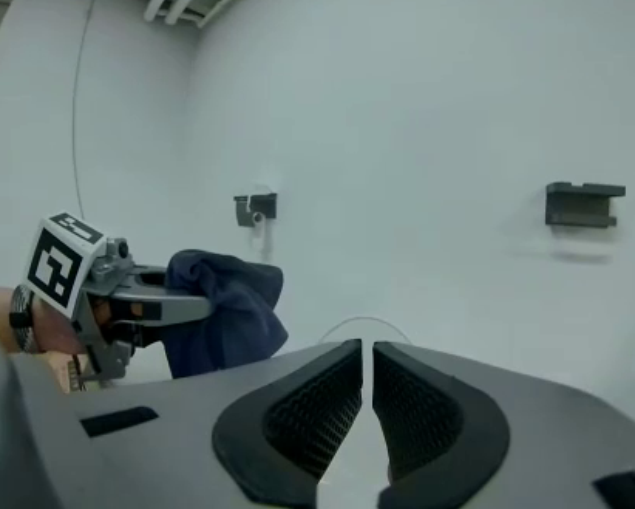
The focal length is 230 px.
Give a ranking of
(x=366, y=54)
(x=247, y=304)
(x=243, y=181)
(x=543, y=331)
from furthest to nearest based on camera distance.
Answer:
(x=243, y=181), (x=366, y=54), (x=543, y=331), (x=247, y=304)

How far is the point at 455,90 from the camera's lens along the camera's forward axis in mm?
471

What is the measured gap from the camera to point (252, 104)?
1027mm

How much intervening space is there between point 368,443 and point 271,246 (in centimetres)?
81.3

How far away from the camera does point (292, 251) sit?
0.962 metres

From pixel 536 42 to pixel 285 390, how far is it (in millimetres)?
842

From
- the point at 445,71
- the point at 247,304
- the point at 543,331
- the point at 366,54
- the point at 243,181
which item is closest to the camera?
the point at 247,304

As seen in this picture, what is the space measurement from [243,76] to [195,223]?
3.162ft

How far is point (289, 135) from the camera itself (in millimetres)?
888

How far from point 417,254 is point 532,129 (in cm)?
46.1

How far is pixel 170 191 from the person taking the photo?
161.1 cm

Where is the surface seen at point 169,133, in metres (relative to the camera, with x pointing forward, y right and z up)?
(1.527, -1.138, 0.846)

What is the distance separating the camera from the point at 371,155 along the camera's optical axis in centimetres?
67.0

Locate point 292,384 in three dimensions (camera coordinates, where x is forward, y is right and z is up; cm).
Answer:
(7.3, -0.9, -4.2)

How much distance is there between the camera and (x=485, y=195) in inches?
18.84

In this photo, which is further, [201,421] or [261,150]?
[261,150]

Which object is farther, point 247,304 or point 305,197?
point 305,197

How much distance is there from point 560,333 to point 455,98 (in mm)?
704

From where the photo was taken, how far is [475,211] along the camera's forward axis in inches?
19.82

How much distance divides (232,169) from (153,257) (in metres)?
0.945

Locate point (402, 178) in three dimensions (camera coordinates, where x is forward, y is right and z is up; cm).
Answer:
(62.0, 24.1, 21.9)

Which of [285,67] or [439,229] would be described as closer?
[439,229]

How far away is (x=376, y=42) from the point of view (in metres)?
0.586
